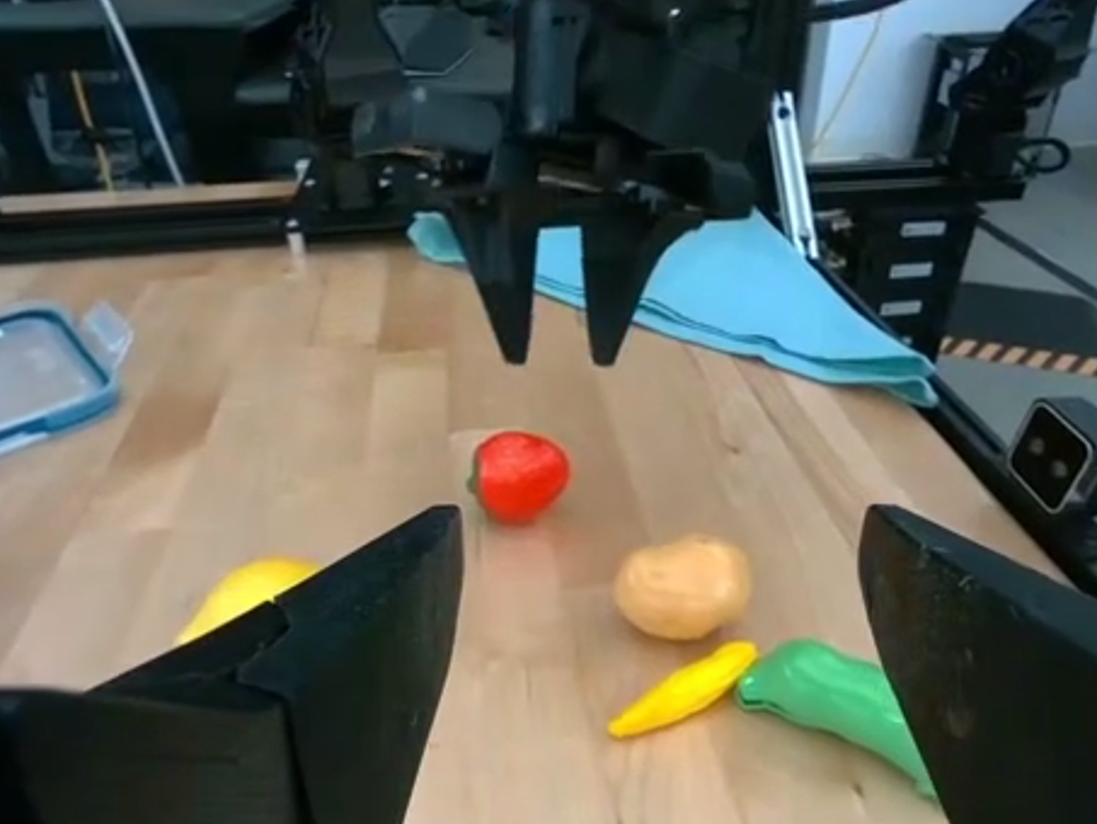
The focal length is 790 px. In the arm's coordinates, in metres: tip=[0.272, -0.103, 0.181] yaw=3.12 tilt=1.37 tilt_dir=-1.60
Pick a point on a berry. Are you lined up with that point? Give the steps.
Berry: at (517, 478)
Spot straight below the gripper: below the picture
Error right in the picture: about -0.044 m
Error up in the picture: about 0.214 m
Picture right, in the arm's axes = (cos(yaw), sin(yaw)) = (cos(3.12), sin(3.12)) = (-1.000, 0.022)
Picture up, in the arm's axes = (-sin(yaw), cos(yaw)) = (-0.022, -1.000)
Move = error right * picture right + error up * picture up = -0.044 * (-1.000, 0.022) + 0.214 * (-0.022, -1.000) = (0.039, -0.215) m
Goal = tip + move = (0.272, -0.103) + (0.039, -0.215) = (0.311, -0.318) m
Length of the move = sqrt(0.039^2 + (-0.215)^2) = 0.219 m
Lined up (within 0.02 m)? 0.219 >= 0.02, so no
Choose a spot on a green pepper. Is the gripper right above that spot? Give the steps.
Green pepper: at (848, 704)
Spot straight below the gripper: below the picture
Error right in the picture: about 0.085 m
Error up in the picture: about 0.101 m
Picture right, in the arm's axes = (cos(yaw), sin(yaw)) = (cos(3.12), sin(3.12)) = (-1.000, 0.022)
Picture up, in the arm's axes = (-sin(yaw), cos(yaw)) = (-0.022, -1.000)
Move = error right * picture right + error up * picture up = 0.085 * (-1.000, 0.022) + 0.101 * (-0.022, -1.000) = (-0.087, -0.099) m
Goal = tip + move = (0.272, -0.103) + (-0.087, -0.099) = (0.185, -0.202) m
Length of the move = sqrt((-0.087)^2 + (-0.099)^2) = 0.132 m
Lined up (within 0.02 m)? 0.132 >= 0.02, so no
